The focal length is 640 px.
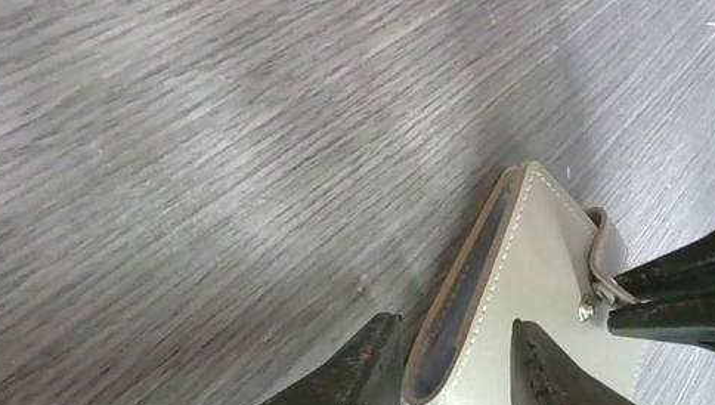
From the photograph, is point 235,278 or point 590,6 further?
point 590,6

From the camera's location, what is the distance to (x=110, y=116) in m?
0.120

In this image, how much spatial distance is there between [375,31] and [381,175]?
3.4 cm

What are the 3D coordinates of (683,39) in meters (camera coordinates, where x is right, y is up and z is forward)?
(0.138, 0.070, 0.258)

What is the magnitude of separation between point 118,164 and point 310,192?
0.134 ft

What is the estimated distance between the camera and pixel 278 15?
139 mm

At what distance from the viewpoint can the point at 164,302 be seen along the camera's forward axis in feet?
0.422

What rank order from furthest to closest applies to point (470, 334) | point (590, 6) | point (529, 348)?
point (590, 6), point (470, 334), point (529, 348)

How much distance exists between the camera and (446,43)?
0.170m

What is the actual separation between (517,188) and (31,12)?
0.379 ft

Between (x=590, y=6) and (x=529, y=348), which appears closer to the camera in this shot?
(x=529, y=348)

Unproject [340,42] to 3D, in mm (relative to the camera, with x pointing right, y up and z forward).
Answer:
(-3, 36, 149)

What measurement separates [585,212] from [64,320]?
158 mm

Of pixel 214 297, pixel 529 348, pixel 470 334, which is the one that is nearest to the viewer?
pixel 529 348

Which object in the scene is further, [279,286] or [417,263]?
[417,263]

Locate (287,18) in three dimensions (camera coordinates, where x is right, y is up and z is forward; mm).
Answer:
(-14, 38, 140)

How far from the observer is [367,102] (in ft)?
0.509

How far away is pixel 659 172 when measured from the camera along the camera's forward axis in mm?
255

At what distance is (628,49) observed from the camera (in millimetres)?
230

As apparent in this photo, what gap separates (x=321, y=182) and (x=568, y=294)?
3.47 inches

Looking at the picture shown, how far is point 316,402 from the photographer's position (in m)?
0.092

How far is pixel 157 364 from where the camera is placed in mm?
128

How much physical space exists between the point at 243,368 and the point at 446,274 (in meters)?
0.064
